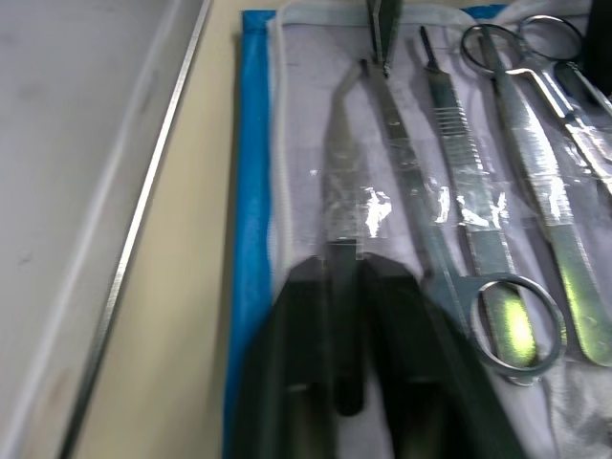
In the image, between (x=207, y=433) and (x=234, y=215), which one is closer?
(x=207, y=433)

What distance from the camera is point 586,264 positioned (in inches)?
4.05

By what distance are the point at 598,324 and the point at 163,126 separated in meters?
0.15

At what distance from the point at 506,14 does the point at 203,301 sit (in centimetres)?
15.9

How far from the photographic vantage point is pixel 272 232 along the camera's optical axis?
0.353ft

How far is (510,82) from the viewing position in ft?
0.44

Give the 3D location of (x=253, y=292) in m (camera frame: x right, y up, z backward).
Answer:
(-0.014, -0.016, -0.098)

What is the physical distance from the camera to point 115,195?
0.393ft

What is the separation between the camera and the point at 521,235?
0.357 feet

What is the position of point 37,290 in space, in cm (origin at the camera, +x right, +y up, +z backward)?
(-8.1, -1.8, -11.2)

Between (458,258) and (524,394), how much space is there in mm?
37

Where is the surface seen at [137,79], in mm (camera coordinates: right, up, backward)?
(-62, 54, -135)

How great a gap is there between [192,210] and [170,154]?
0.03 meters

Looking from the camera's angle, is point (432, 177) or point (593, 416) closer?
point (593, 416)

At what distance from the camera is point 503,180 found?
0.12 metres

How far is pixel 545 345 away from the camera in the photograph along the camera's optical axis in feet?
0.31

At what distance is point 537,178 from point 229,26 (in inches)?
5.17

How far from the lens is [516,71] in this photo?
13.7cm

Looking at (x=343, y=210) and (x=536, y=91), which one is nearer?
(x=343, y=210)

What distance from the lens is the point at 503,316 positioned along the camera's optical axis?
97 millimetres

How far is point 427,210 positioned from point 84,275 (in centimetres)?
10.3
